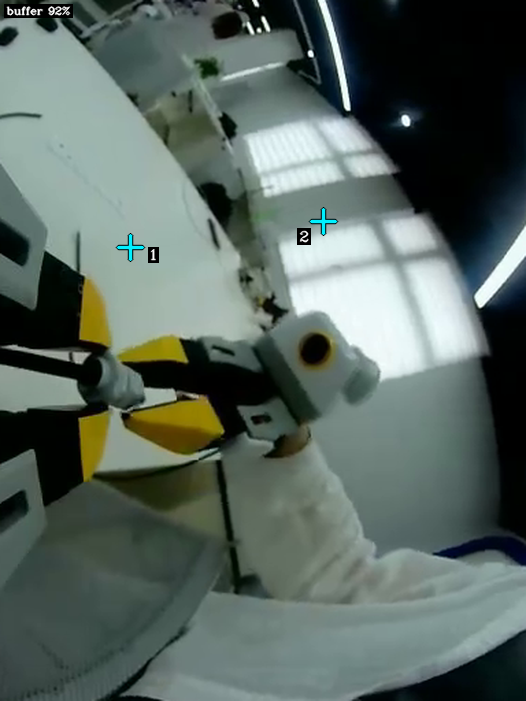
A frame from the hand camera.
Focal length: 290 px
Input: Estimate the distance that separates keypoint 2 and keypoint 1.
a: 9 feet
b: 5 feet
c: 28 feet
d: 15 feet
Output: a
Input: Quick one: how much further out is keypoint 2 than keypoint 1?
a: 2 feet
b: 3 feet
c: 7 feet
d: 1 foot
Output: c
